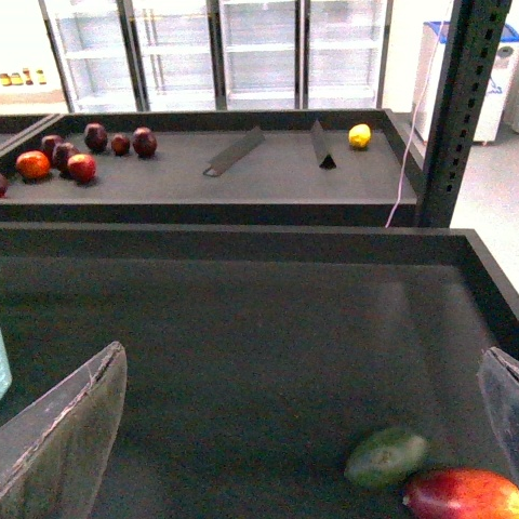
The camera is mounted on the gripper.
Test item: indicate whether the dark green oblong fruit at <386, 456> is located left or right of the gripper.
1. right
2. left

1.

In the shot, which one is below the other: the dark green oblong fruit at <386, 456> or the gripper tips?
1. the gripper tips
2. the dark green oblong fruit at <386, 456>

2.

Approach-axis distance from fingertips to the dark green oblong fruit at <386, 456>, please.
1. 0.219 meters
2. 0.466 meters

1.

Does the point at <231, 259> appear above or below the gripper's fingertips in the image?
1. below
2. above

2.

